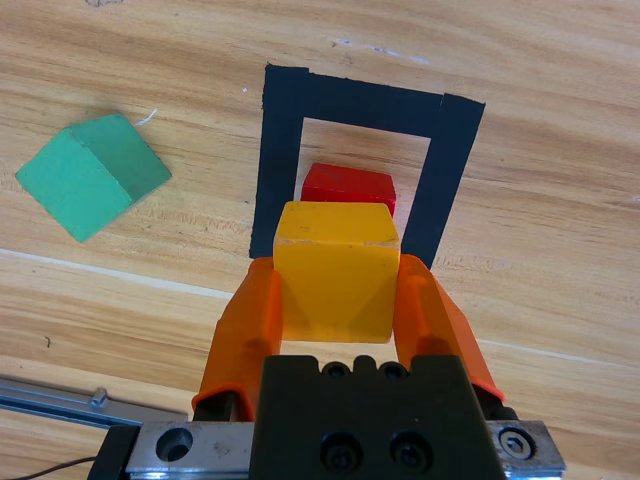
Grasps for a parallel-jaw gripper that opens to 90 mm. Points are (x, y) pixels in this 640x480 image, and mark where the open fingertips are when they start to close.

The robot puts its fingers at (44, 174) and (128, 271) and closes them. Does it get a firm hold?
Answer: No

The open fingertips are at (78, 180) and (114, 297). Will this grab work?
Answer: No

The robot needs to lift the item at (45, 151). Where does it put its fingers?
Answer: [[59, 86], [155, 243]]

